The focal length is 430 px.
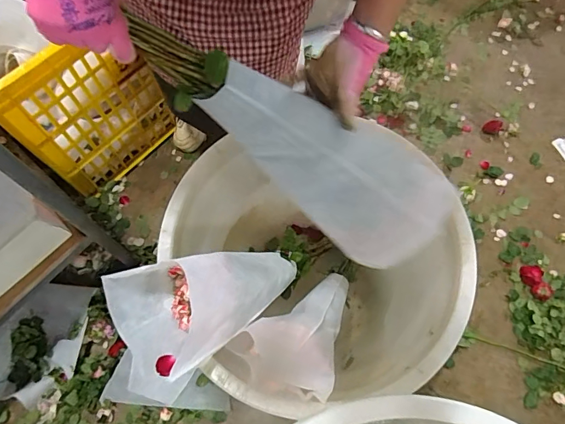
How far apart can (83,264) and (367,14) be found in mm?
997

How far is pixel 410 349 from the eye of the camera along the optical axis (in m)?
0.800

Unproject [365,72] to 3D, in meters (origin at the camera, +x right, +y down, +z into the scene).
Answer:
(0.102, -0.172, 0.518)

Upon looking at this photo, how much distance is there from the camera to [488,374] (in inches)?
42.55

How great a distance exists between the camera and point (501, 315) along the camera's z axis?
3.691ft

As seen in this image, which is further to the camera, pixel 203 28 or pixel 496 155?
pixel 496 155

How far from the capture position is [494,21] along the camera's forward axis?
1.472m

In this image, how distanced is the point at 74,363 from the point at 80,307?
0.434ft

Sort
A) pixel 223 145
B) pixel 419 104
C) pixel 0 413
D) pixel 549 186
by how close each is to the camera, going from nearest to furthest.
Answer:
1. pixel 223 145
2. pixel 0 413
3. pixel 549 186
4. pixel 419 104

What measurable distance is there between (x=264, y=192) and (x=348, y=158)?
0.565 meters

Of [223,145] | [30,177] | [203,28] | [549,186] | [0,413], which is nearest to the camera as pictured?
[203,28]

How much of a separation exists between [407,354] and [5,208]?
2.589 feet

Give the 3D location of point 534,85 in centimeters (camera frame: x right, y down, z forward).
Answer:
(81.1, -41.1, 136.8)

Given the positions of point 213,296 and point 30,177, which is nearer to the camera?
point 213,296

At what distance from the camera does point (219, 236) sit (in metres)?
1.009

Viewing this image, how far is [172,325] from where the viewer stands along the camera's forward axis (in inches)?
28.08

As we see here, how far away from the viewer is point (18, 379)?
1.062 meters

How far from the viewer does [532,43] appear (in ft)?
4.743

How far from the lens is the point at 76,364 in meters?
1.049

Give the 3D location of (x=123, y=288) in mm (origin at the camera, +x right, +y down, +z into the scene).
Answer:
(-260, 124, 700)

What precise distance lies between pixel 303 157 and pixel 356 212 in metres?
0.114

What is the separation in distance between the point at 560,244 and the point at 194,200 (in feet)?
3.244

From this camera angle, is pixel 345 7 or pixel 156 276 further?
pixel 345 7
